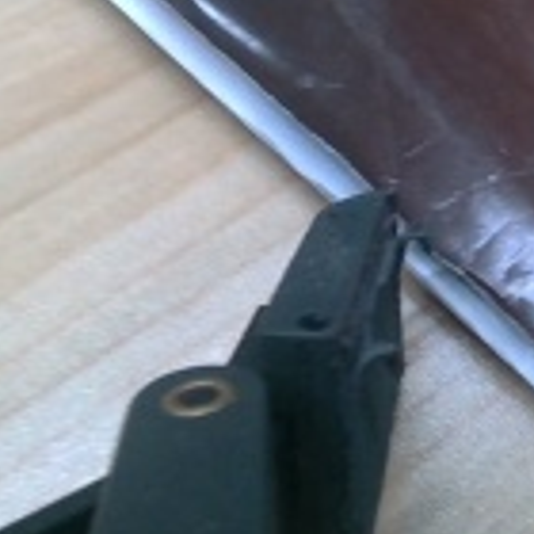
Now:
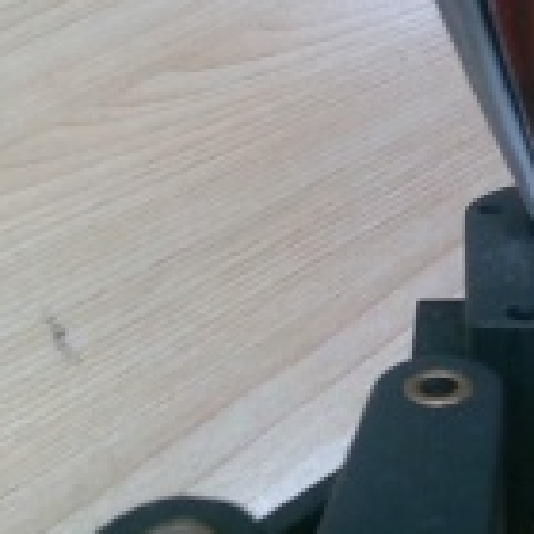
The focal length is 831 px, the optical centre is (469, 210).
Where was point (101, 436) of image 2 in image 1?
out of view
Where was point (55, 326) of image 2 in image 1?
out of view
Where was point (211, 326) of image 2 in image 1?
out of view
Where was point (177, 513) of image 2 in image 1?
on the gripper
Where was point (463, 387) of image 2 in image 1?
on the gripper
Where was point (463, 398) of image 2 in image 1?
on the gripper
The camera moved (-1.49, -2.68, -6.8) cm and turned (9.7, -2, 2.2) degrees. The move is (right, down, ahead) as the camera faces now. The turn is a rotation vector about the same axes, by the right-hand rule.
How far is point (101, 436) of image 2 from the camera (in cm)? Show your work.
Match in image 1: out of view, so can't triangulate
Depth by eye: about 18.7 cm
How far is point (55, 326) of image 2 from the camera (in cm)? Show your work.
Match in image 1: out of view, so can't triangulate
Depth by eye: about 20.2 cm
